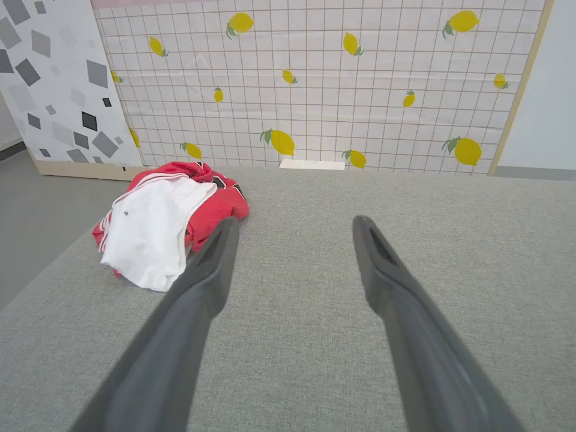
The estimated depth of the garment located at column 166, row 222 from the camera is 29.3 cm.
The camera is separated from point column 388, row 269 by 8.2 cm.
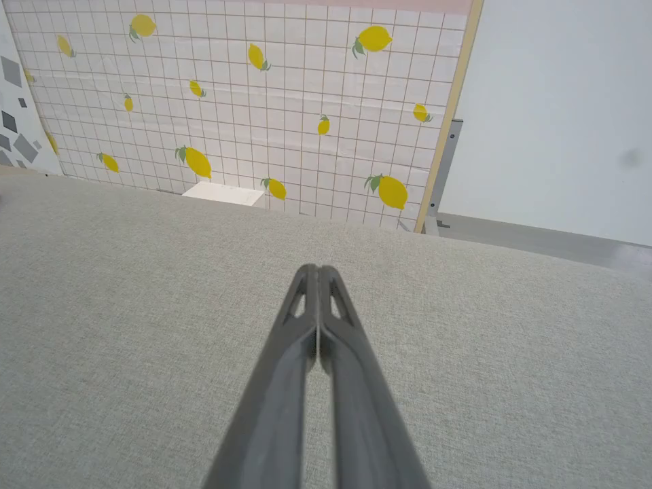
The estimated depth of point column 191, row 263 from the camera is 34.0 cm.
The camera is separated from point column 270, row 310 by 29.5 cm.
